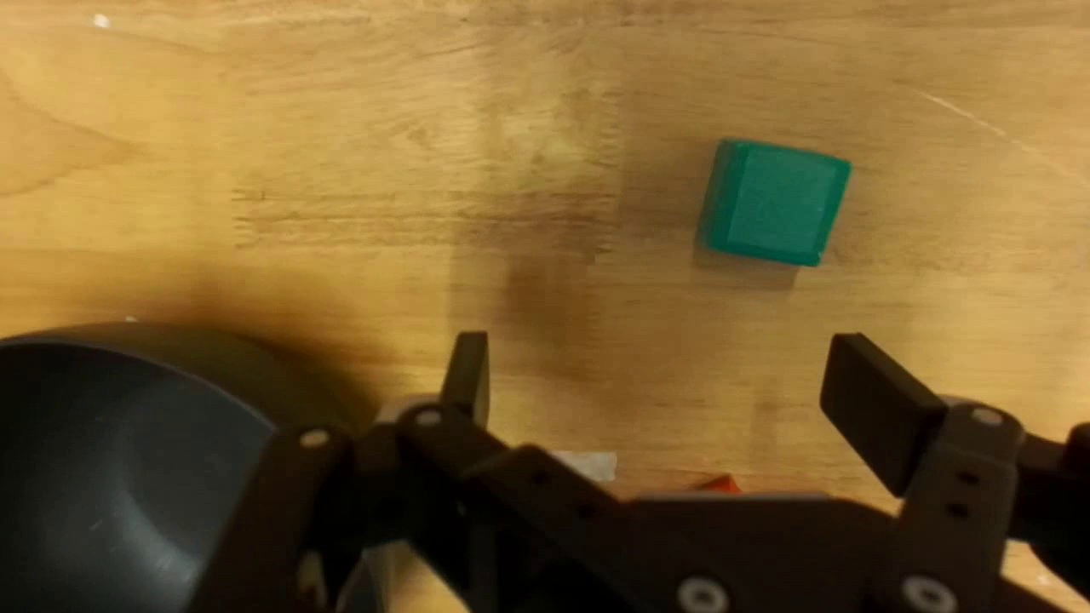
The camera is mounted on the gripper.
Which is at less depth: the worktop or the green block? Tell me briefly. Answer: Going with the green block.
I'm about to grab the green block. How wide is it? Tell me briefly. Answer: Just about 4.0 cm.
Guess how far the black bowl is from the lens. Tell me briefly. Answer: 26.2 cm, roughly.
